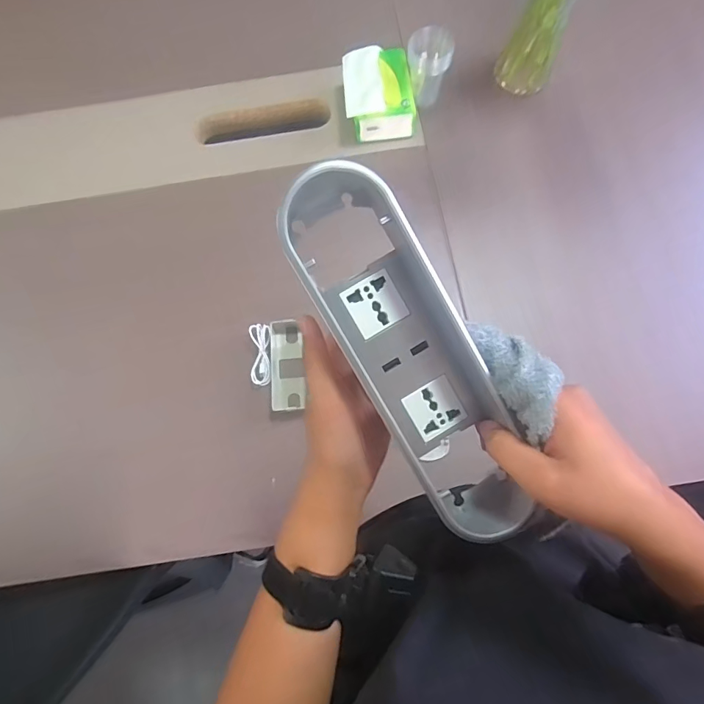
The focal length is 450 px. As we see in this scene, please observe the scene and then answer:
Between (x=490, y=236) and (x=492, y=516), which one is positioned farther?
(x=490, y=236)

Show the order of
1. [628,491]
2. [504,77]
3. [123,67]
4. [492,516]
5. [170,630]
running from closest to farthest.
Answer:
1. [628,491]
2. [492,516]
3. [504,77]
4. [170,630]
5. [123,67]

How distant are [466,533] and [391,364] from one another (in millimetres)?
118

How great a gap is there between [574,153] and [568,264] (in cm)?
24.4

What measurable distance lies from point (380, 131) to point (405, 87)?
0.254 ft

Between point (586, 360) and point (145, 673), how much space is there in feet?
5.642

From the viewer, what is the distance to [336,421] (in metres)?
0.288

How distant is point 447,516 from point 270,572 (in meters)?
0.128

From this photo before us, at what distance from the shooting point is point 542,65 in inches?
31.20

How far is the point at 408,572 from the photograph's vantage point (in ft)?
1.023

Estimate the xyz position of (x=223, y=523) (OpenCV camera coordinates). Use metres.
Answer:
(-0.191, 0.255, 0.667)

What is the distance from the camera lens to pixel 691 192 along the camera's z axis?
76.9 centimetres

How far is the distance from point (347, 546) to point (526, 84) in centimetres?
86.8

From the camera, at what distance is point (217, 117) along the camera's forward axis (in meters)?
0.857

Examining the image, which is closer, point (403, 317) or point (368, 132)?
point (403, 317)

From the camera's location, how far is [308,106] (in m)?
0.859

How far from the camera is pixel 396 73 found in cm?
76.9

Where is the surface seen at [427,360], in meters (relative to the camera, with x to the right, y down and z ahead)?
(0.052, 0.006, 0.307)

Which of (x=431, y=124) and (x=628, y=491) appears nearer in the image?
(x=628, y=491)

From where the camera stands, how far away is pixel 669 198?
2.533ft

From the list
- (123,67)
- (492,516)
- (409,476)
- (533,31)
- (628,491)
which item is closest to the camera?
(628,491)

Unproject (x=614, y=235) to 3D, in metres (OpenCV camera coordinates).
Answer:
(0.438, -0.194, 0.747)

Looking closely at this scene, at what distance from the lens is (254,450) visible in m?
0.702
